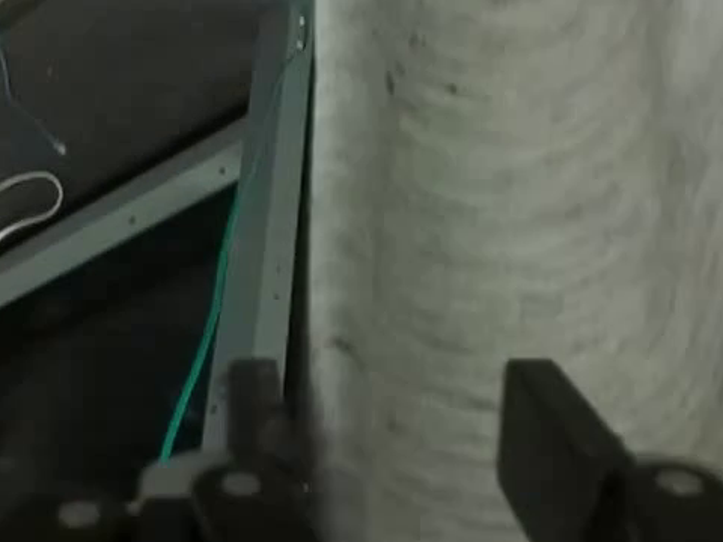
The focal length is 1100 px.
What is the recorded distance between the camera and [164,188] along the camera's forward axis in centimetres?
139.6

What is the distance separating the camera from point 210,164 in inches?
53.47

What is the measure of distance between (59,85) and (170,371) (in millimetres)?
477

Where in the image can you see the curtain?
(509, 121)

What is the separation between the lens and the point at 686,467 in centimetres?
13.7

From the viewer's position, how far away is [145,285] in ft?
4.940

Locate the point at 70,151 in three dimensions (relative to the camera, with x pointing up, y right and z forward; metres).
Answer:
(0.184, -0.446, 1.647)

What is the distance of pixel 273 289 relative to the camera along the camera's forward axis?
1142 millimetres

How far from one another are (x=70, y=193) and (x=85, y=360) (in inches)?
12.91

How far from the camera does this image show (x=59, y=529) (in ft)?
0.367

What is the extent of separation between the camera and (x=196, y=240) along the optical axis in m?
1.431

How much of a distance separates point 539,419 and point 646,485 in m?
0.028

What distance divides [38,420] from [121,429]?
0.193m

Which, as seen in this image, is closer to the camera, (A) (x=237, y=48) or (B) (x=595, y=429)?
(B) (x=595, y=429)

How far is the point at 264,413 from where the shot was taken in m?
0.146

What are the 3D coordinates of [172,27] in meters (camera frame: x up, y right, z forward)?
(0.329, -0.257, 1.477)

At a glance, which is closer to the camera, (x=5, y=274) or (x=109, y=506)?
(x=109, y=506)

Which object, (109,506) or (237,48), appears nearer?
(109,506)
